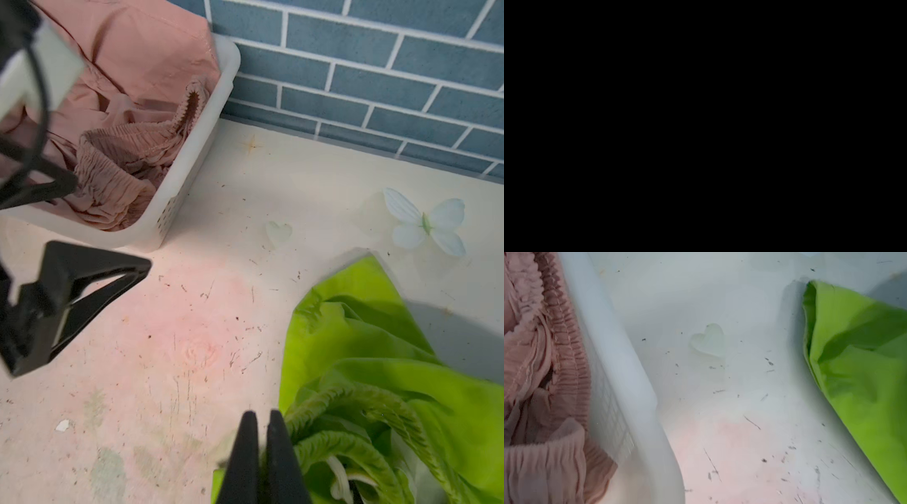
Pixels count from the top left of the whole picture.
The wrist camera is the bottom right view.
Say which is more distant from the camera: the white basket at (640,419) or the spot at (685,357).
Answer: The spot at (685,357) is more distant.
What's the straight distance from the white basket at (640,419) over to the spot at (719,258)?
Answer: It comes to 22.5 cm.
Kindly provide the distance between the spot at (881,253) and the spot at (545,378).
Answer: Approximately 35.9 cm.
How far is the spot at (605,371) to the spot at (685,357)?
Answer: Around 12.6 cm.
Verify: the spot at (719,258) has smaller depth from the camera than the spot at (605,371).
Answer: Nope.
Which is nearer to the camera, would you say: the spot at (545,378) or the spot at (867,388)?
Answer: Pretty sure it's the spot at (545,378).
